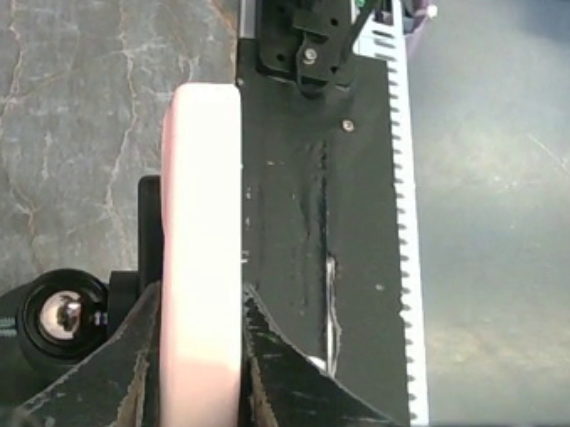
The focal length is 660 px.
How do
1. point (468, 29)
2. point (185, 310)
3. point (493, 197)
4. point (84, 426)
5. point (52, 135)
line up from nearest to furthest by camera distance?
point (84, 426) < point (185, 310) < point (52, 135) < point (493, 197) < point (468, 29)

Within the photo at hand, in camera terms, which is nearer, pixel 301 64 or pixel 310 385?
pixel 310 385

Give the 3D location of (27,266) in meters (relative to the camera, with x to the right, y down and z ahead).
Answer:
(-0.139, 0.029, 0.342)

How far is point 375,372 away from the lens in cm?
40.1

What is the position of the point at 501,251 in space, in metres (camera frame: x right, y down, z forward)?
(0.148, 0.026, 0.473)

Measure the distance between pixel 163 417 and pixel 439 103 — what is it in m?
0.437

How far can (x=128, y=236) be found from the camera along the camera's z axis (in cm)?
37.1

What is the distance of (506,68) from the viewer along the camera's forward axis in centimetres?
53.7

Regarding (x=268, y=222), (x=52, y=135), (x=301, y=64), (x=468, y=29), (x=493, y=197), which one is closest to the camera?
(x=52, y=135)

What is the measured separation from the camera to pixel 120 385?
0.088 metres

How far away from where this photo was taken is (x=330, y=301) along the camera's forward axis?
0.406 metres

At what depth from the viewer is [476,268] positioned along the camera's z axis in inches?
18.09

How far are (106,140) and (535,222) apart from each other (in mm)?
308

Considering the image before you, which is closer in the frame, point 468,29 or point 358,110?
point 358,110

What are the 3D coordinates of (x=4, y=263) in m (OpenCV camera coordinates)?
(-0.150, 0.027, 0.338)

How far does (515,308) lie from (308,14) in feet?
0.798

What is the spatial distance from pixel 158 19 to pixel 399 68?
0.179 meters

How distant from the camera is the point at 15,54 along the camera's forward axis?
1.246 ft

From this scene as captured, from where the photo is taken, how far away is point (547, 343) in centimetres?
46.2

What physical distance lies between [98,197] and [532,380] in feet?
0.988

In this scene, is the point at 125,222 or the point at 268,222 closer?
the point at 125,222

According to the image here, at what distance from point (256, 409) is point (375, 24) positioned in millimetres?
453

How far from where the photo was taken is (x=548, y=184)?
1.680 ft
